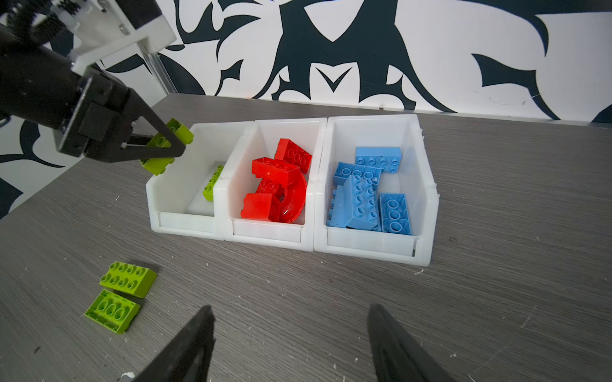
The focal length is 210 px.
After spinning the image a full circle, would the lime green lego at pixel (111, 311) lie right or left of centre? left
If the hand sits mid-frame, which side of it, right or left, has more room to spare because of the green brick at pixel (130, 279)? right
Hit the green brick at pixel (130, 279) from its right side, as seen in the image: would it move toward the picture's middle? no
